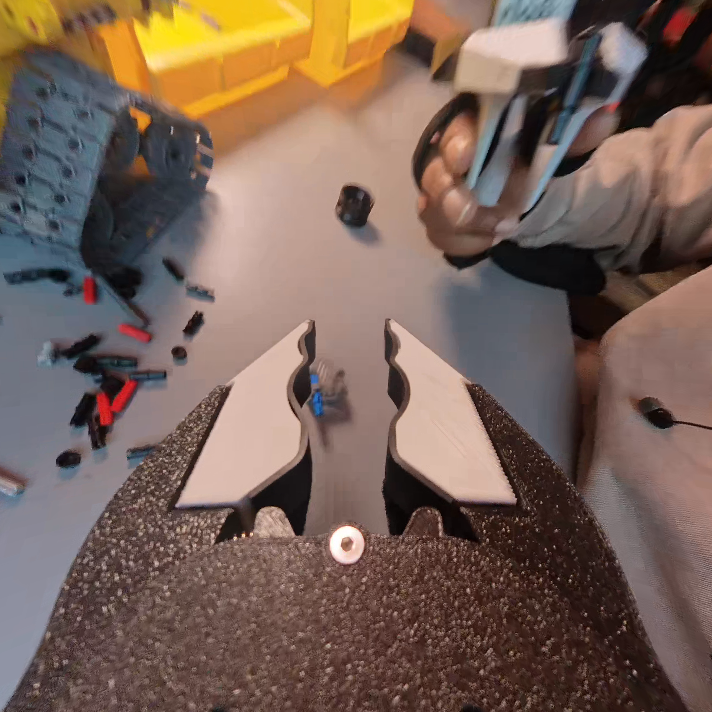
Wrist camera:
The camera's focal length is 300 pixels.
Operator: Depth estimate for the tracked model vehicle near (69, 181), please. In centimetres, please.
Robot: Maybe 13 centimetres.
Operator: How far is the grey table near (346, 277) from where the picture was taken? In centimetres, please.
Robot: That's 24 centimetres.
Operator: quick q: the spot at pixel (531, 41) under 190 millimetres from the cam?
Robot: Yes.
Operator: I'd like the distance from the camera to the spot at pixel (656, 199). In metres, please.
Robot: 0.28 metres.
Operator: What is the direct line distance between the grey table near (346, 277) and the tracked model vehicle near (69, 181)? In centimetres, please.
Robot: ~16 centimetres
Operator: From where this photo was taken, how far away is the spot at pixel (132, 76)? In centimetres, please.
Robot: Looks like 20 centimetres.
